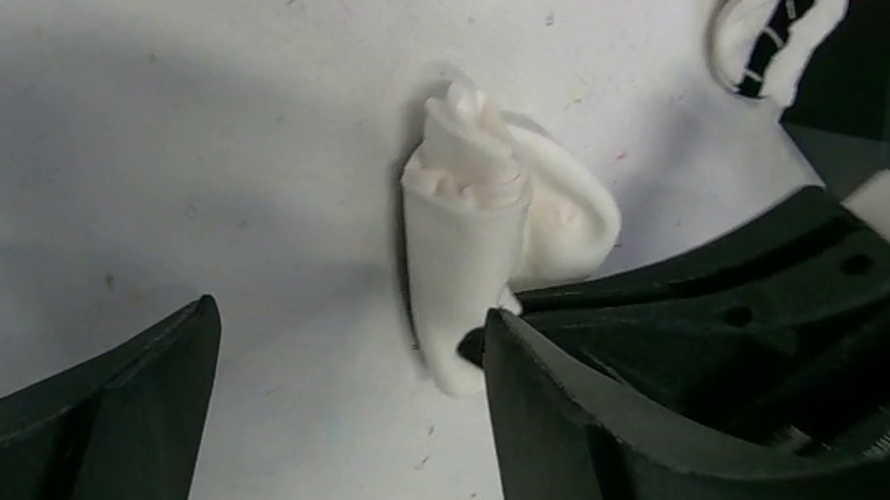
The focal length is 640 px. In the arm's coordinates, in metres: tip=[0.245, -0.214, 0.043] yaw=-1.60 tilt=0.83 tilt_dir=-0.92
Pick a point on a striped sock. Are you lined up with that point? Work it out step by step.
Striped sock: pixel (787, 2)
Spot straight below the gripper: (273, 269)
Error right in the picture ≈ 0.247 m
Error up in the picture ≈ 0.065 m
Picture right, in the arm's axes = (cos(yaw), sin(yaw)) = (cos(-1.60), sin(-1.60)) = (-0.029, -1.000)
Picture up, in the arm's axes = (-sin(yaw), cos(yaw)) = (1.000, -0.029)
Move = error right · picture right + error up · picture up = 0.247 · (-0.029, -1.000) + 0.065 · (1.000, -0.029) = (0.058, -0.249) m
Goal = tip + move = (0.245, -0.214) + (0.058, -0.249) = (0.303, -0.463) m
Length of the move = √(0.058² + (-0.249)²) = 0.256 m
Lined up (within 0.02 m)? 0.256 ≥ 0.02, so no
